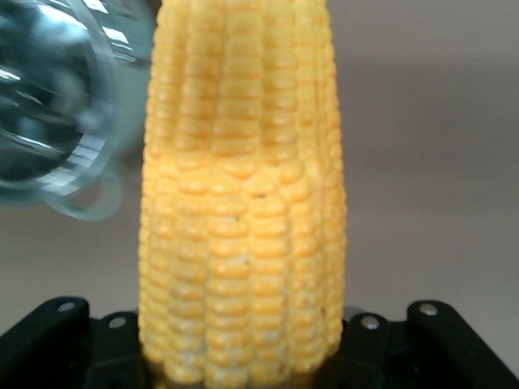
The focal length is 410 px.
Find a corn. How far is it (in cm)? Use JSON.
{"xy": [243, 215], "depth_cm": 8.8}
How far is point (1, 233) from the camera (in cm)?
55.8
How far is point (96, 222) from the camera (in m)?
0.54
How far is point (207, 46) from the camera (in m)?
0.09
